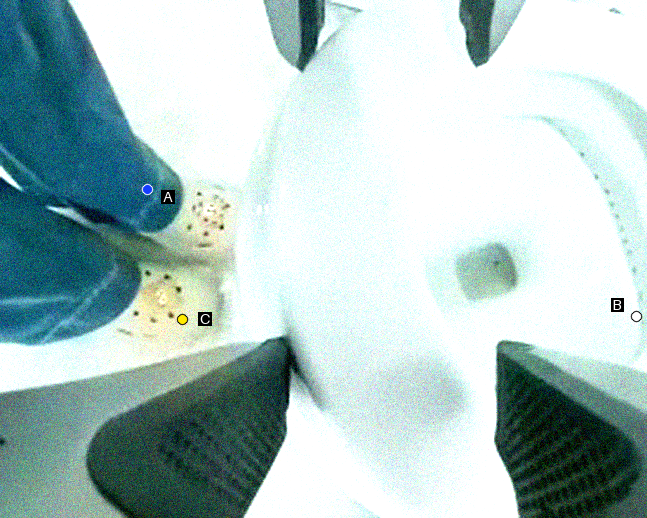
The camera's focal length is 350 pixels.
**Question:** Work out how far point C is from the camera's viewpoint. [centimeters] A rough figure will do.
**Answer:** 49 cm

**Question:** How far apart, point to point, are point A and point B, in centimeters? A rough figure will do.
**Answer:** 55 cm

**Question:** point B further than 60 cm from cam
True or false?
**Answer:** False

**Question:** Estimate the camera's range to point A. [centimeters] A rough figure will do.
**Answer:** 39 cm

